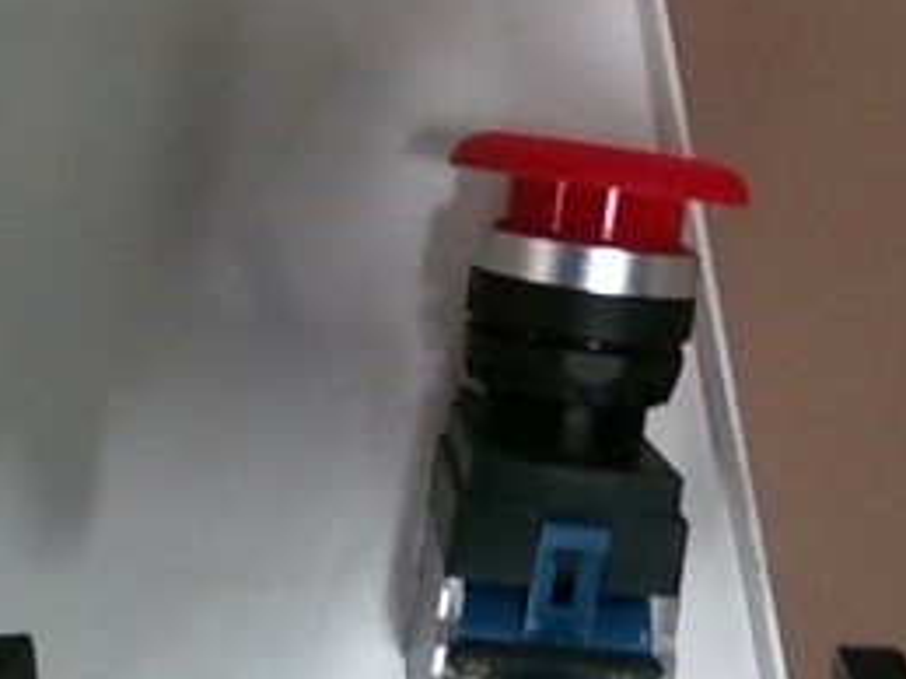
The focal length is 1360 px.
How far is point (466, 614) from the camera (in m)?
0.16
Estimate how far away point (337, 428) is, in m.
0.20
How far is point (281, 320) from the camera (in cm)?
20.0
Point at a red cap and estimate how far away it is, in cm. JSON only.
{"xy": [578, 190], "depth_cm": 16.4}
